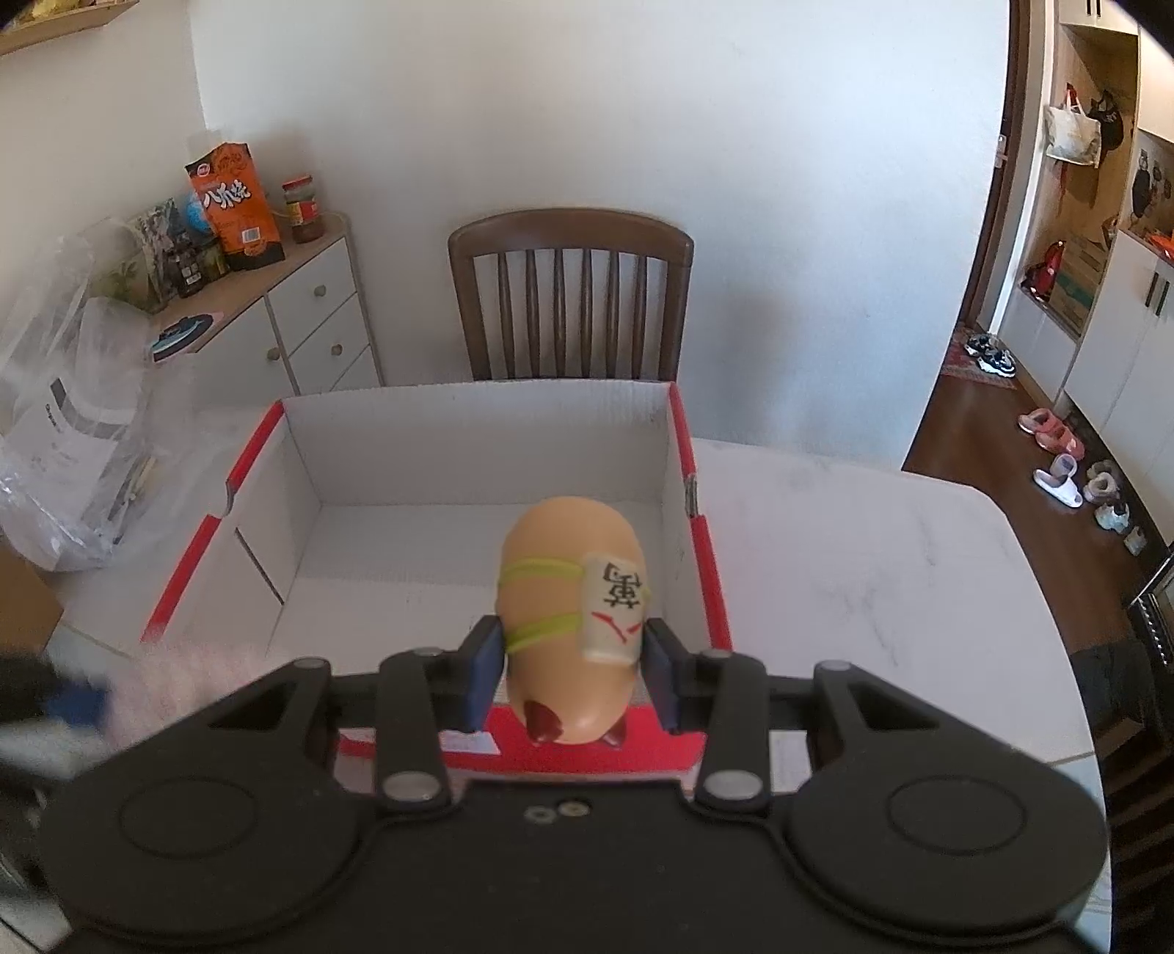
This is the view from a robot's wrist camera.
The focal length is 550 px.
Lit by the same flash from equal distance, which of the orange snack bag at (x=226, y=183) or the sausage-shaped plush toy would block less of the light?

the sausage-shaped plush toy

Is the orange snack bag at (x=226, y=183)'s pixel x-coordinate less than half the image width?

yes

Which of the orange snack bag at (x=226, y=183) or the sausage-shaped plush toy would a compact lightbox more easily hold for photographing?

the sausage-shaped plush toy

